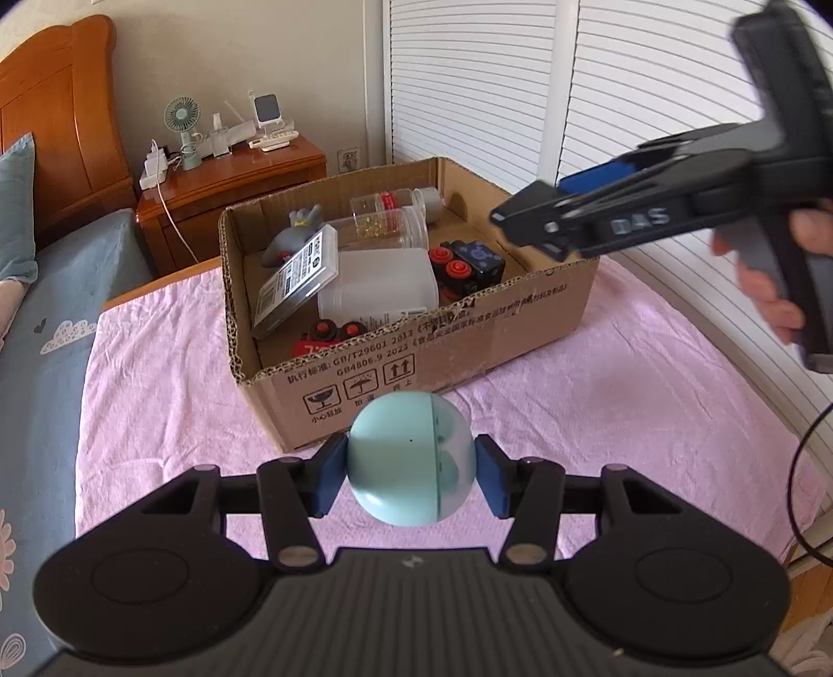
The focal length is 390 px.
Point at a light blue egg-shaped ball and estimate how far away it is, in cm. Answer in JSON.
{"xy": [412, 466], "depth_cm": 13.4}
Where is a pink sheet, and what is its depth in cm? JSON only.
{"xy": [638, 391], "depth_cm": 26.6}
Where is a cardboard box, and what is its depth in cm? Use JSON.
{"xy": [305, 398], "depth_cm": 20.7}
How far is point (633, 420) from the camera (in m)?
0.248
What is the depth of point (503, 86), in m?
0.669
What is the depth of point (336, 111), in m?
1.116
